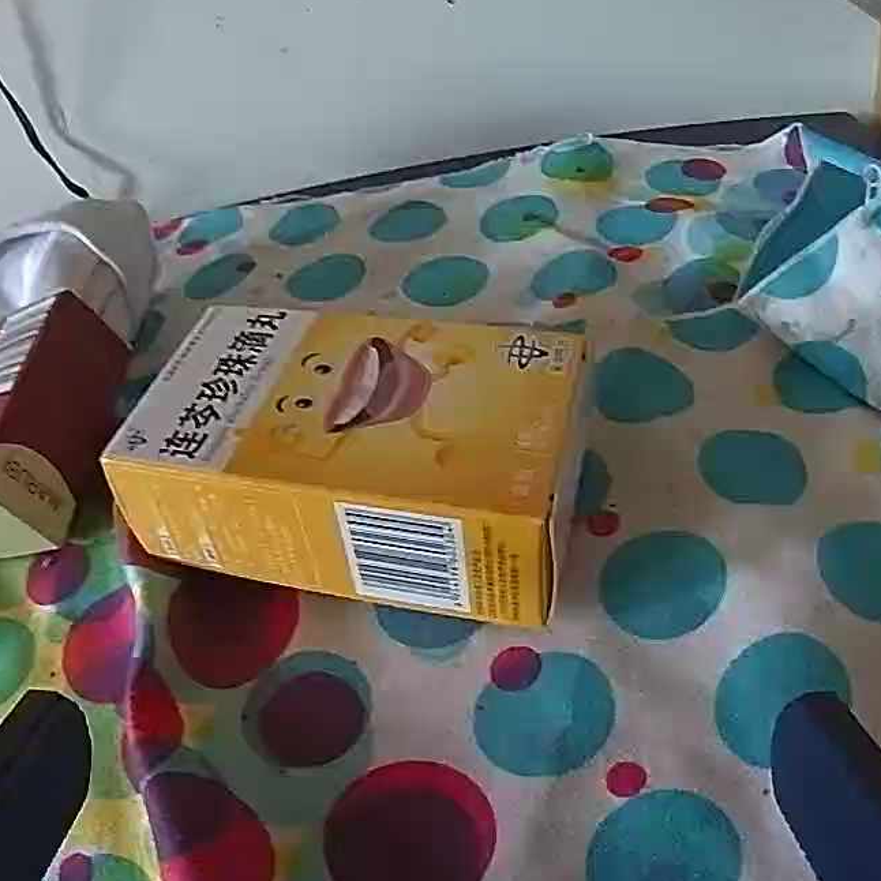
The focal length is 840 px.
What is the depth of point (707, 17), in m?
0.26
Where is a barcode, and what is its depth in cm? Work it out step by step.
Location: (405, 558)
Opposite edges: (345, 551), (463, 567)
Apparent size = √((463 − 345)² + (567 − 551)²) = 119 px
True size ≈ 2.1 cm
Depth = focal length × true size / apparent size = 840 × 2.1 / 119 = 14.8 cm
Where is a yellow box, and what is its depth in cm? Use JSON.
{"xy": [382, 460], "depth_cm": 14.4}
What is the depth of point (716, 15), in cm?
26.1
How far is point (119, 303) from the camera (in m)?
0.22
